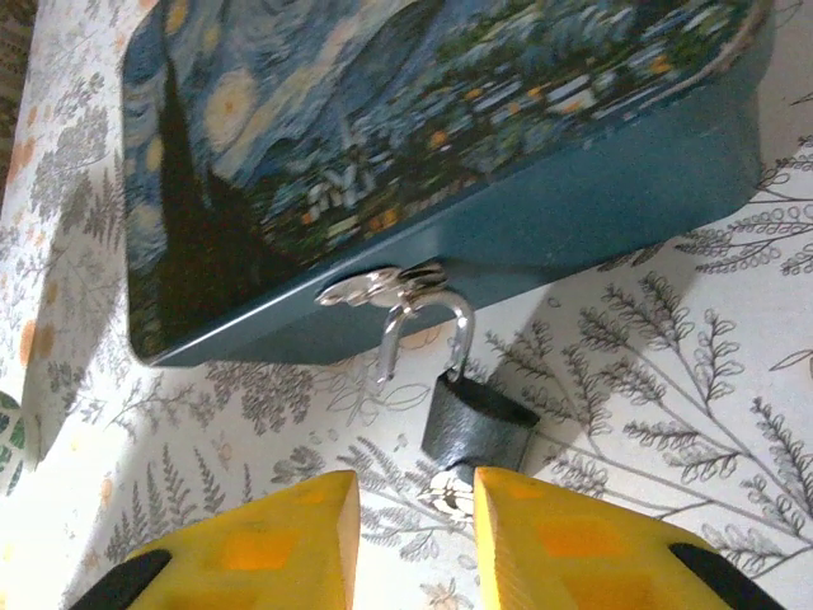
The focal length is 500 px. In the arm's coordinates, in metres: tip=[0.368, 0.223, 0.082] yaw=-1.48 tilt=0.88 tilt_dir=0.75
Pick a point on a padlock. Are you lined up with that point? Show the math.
Padlock: pixel (475, 428)
Where the gripper would land, going straight down: (551, 463)
Error right in the picture: about -0.014 m
Error up in the picture: about 0.010 m
Picture right, in the arm's axes = (cos(yaw), sin(yaw)) = (cos(-1.48), sin(-1.48)) = (0.091, -0.996)
Picture up, in the arm's axes = (-sin(yaw), cos(yaw)) = (0.996, 0.091)
Move = error right * picture right + error up * picture up = -0.014 * (0.091, -0.996) + 0.010 * (0.996, 0.091) = (0.009, 0.015) m
New position = tip + move = (0.368, 0.223) + (0.009, 0.015) = (0.377, 0.238) m
Length of the move = sqrt(0.009^2 + 0.015^2) = 0.017 m
Lined up (within 0.02 m)? 0.017 < 0.02, so yes
